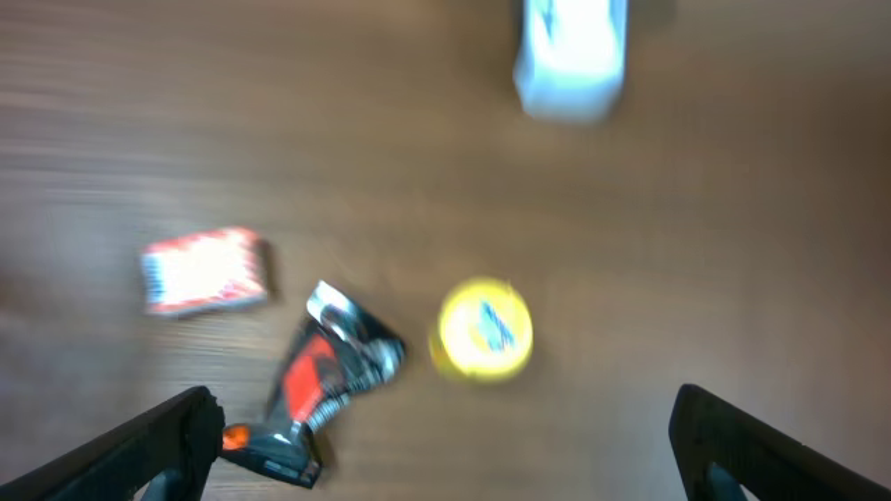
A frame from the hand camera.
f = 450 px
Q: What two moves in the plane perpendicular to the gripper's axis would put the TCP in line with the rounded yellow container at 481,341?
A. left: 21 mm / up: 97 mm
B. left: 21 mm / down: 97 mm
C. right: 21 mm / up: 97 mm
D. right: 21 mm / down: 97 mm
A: D. right: 21 mm / down: 97 mm
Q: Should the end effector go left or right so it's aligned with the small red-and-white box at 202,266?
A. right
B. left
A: B. left
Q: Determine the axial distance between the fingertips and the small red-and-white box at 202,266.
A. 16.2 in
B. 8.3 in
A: B. 8.3 in
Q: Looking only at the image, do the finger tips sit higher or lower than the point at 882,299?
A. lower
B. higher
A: A. lower
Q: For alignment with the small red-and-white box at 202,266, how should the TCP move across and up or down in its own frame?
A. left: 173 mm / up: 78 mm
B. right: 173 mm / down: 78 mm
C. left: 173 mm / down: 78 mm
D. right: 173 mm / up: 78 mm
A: C. left: 173 mm / down: 78 mm
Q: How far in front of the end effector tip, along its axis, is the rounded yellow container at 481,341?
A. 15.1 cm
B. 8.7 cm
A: A. 15.1 cm
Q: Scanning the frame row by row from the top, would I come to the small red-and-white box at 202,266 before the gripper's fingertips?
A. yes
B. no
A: A. yes
